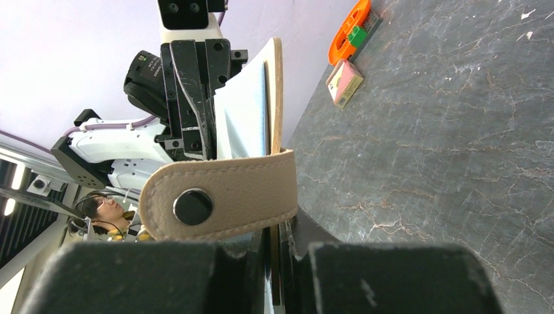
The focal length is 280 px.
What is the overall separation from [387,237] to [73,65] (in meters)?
0.824

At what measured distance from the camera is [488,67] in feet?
0.854

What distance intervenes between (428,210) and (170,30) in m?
0.290

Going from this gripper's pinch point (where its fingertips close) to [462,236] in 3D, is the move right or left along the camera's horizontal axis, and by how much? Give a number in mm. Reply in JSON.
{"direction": "right", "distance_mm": 149}

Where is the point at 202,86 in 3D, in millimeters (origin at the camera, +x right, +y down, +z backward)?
(-60, -58, -231)

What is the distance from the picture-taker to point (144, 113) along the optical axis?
0.769m

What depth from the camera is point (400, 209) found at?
293 millimetres

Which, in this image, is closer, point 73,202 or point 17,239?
point 73,202

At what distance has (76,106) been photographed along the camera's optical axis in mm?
746

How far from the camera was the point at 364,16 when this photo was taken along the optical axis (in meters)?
0.553

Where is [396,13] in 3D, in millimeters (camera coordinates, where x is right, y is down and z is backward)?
(206, -246, -477)

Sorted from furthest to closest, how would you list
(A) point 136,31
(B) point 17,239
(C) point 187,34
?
(B) point 17,239, (A) point 136,31, (C) point 187,34

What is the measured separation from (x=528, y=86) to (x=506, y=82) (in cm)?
2.0

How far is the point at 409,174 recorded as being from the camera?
0.301m

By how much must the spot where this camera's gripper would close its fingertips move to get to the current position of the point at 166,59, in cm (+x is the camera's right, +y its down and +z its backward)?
(-9.5, -10.4, -9.8)

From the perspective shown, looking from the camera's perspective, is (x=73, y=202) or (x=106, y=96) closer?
(x=106, y=96)

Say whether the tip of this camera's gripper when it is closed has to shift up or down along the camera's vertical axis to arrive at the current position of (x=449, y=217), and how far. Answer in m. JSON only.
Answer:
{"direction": "down", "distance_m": 0.034}

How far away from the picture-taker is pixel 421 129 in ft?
1.021

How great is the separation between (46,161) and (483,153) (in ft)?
3.178

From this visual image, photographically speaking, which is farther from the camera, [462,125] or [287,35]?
[287,35]

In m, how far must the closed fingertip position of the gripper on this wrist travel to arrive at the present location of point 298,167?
0.473

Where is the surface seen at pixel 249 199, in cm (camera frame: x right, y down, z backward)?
(-0.7, 1.2, -8.2)

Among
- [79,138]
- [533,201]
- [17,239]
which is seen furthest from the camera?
[17,239]

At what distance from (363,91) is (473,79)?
21.3 cm

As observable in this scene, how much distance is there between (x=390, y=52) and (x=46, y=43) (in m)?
0.795

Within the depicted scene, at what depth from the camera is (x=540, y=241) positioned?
17.4 cm

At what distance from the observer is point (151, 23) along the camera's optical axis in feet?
2.317
